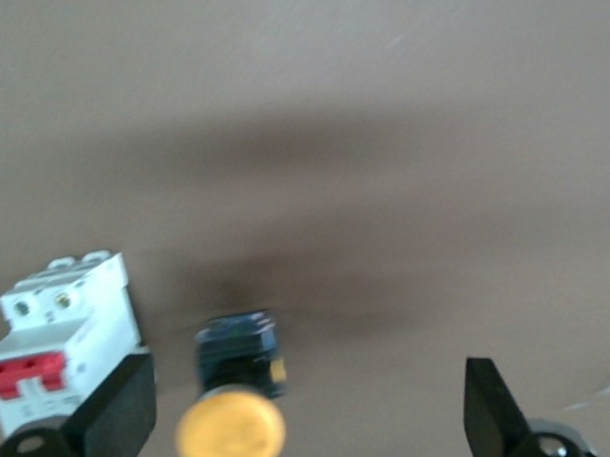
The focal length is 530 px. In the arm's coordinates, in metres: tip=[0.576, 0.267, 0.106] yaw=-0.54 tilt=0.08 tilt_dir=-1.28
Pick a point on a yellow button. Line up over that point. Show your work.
Yellow button: at (229, 433)
Going straight down, the gripper lands at: (314, 259)
Offset right in the picture ≈ -0.033 m
Offset up in the picture ≈ -0.043 m
Picture right, in the arm's axes = (cos(yaw), sin(yaw)) = (cos(-0.54), sin(-0.54)) = (0.858, -0.514)
Picture up, in the arm's axes = (-sin(yaw), cos(yaw)) = (0.514, 0.858)
Move = offset right * picture right + offset up * picture up = -0.033 * (0.858, -0.514) + (-0.043) * (0.514, 0.858) = (-0.050, -0.020) m
New position = tip + move = (0.576, 0.267) + (-0.050, -0.020) = (0.526, 0.247) m
Distance to move = sqrt((-0.050)^2 + (-0.020)^2) = 0.054 m
Lined up to begin with (within 0.02 m)? 0.054 >= 0.02, so no
